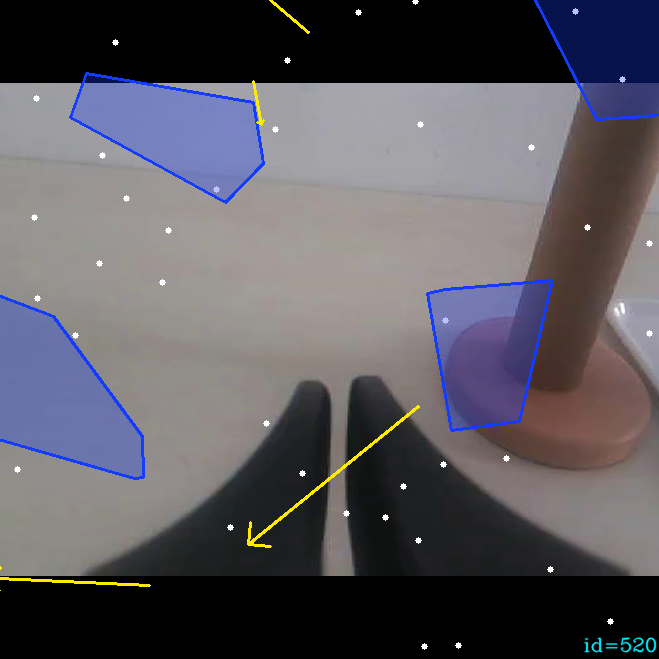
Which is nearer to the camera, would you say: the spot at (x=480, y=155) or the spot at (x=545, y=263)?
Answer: The spot at (x=545, y=263)
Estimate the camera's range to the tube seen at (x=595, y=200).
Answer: 31.7 centimeters
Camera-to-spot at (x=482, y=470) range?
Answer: 34.2 centimeters
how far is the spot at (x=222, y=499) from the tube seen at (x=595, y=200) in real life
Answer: 29.7 centimeters
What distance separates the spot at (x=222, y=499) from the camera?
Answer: 7.6 centimeters
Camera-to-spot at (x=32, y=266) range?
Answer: 47.3 centimeters
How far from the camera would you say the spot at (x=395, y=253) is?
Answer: 54.9 centimeters
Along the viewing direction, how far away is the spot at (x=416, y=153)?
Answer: 64.4 centimeters
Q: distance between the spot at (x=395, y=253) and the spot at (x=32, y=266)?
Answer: 29.3 centimeters
